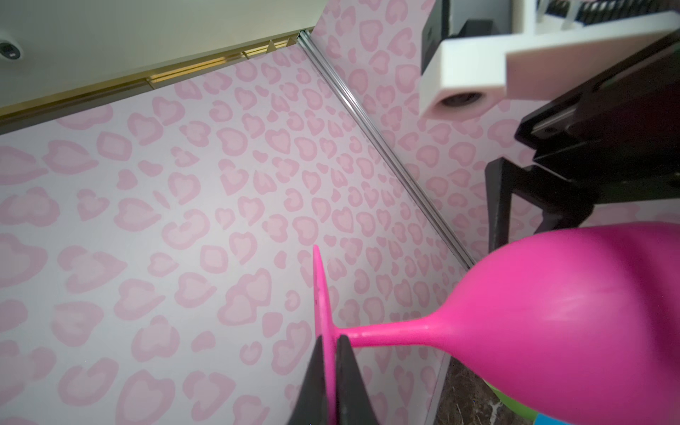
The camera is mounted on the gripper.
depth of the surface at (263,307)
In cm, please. 48.3 cm.
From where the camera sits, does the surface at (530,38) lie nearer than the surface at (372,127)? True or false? True.
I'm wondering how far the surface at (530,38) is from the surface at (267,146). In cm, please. 57.6 cm.
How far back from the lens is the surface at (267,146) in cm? 61.0 cm.
